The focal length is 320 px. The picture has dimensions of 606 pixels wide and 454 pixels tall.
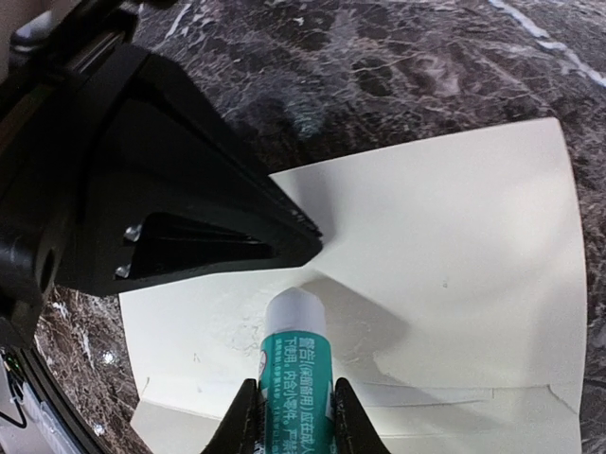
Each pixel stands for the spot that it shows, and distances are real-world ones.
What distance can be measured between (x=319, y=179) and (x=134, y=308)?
0.125m

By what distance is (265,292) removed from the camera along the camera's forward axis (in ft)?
0.422

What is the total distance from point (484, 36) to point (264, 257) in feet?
0.387

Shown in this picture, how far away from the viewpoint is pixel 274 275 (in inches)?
5.00

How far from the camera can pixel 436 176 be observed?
103 millimetres

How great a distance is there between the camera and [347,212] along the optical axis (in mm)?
116

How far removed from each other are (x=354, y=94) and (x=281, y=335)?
9.1cm

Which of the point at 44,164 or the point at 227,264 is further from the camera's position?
the point at 227,264

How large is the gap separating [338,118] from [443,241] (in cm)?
6.0

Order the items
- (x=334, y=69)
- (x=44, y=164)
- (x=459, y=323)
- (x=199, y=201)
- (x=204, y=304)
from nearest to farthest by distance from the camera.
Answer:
(x=44, y=164)
(x=199, y=201)
(x=459, y=323)
(x=334, y=69)
(x=204, y=304)

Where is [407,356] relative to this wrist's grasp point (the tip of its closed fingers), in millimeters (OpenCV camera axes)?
(40, -6, 11)

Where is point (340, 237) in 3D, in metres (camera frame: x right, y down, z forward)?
(0.017, 0.004, 0.117)

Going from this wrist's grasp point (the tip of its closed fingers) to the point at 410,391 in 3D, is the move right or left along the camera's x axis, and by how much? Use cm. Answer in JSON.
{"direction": "right", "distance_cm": 4.2}

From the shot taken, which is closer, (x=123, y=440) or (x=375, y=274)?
(x=375, y=274)

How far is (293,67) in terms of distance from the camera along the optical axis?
12.8cm

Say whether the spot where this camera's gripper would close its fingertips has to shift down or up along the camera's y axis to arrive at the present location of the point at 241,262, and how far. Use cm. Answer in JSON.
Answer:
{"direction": "up", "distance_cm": 4.0}

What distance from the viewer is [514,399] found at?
8.6 centimetres

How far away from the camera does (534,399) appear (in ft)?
0.271

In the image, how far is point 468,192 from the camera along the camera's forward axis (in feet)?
0.322

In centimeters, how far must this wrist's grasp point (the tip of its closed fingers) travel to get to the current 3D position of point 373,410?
3.8

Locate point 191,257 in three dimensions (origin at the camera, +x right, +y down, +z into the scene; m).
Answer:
(-0.033, 0.010, 0.102)

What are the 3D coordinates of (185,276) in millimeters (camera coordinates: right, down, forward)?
(-36, 16, 103)

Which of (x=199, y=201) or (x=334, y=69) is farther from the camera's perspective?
(x=334, y=69)

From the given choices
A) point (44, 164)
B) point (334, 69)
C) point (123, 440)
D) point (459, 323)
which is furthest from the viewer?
point (123, 440)

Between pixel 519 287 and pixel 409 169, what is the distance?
0.056 m

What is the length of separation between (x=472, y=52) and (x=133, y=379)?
23.8cm

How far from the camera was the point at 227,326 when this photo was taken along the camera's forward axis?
0.446 feet
